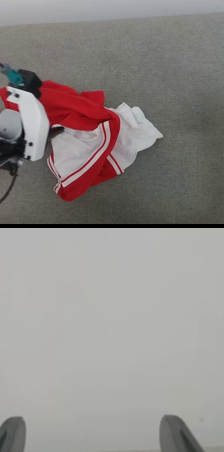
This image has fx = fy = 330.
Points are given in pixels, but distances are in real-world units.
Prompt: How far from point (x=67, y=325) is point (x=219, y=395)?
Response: 286 millimetres.

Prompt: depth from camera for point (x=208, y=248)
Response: 515 millimetres.

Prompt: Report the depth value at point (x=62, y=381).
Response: 560 millimetres.

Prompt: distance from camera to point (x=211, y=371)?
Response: 572 millimetres.

